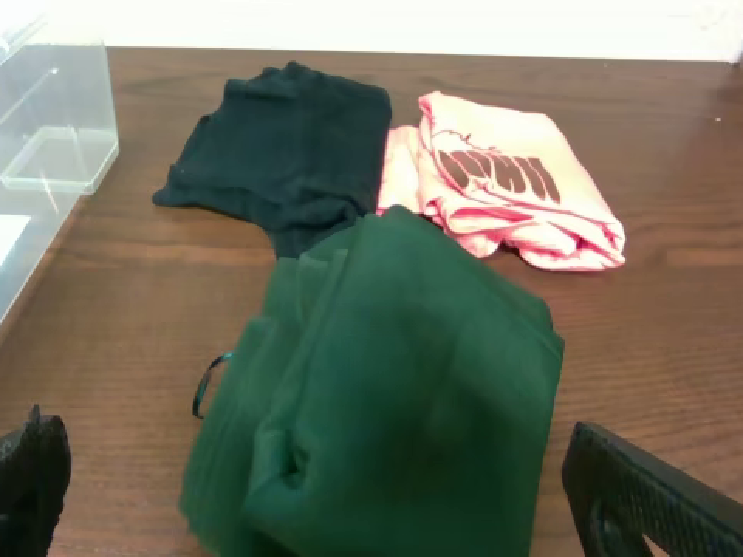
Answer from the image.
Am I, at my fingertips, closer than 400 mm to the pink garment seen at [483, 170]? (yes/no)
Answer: Yes.
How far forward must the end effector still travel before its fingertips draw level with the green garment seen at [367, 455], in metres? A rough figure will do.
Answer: Approx. 0.06 m.
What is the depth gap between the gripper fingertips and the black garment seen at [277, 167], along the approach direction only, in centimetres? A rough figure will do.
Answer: Approx. 29 cm.
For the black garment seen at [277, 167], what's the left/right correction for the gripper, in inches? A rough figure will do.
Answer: Left: 1 in.
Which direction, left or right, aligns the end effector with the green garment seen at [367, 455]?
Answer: Right.
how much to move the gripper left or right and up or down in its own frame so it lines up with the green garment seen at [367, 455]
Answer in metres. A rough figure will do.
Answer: Right: 0.02 m; down: 0.05 m.
